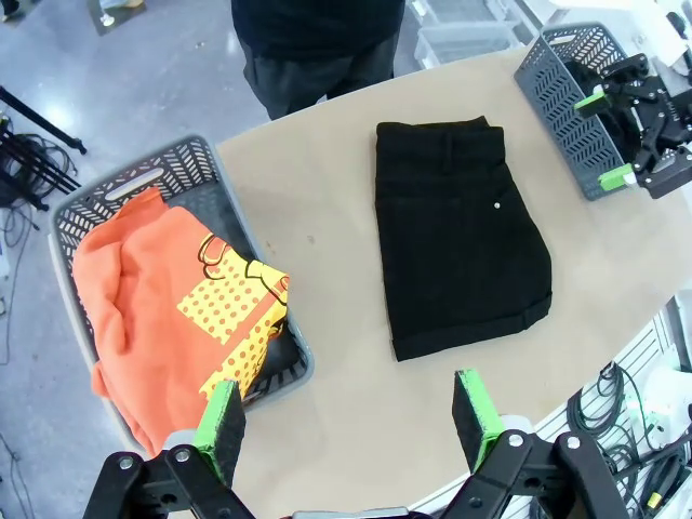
> Does the spot at (x=38, y=310) lie farther from the camera than the tiny white button seen at (x=497, y=205)? Write 1 for yes and 0 for no.
1
> is the spot at (x=642, y=266) closer than 93 centimeters to the camera
Write 1 for yes and 0 for no.
1
> Does the camera see the spot at (x=165, y=156) from a shorter distance than the spot at (x=603, y=262)? Write 1 for yes and 0 for no.
1
> Give the depth of the spot at (x=521, y=195) relative to the camera. Report lengths in cm. Answer in a sentence.
In this image, the depth of the spot at (x=521, y=195) is roughly 58.4 centimeters.
> depth from camera for the spot at (x=96, y=26)
Report lengths in cm. Answer in a sentence.
The spot at (x=96, y=26) has a depth from the camera of 148.6 centimeters.
> depth from camera for the spot at (x=616, y=30)
Report lengths in cm. Answer in a sentence.
By my estimate, the spot at (x=616, y=30) is 129.2 centimeters from the camera.
